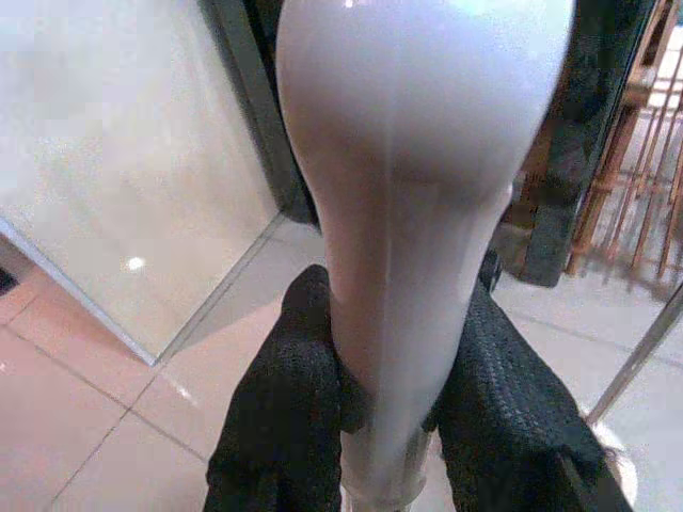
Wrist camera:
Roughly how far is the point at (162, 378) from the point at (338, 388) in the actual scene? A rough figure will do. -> 1.05 meters
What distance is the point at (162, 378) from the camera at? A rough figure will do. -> 0.99 meters
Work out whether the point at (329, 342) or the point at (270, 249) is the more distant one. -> the point at (270, 249)
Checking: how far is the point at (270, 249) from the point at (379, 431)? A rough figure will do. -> 1.13 meters
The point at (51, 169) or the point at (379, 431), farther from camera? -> the point at (51, 169)
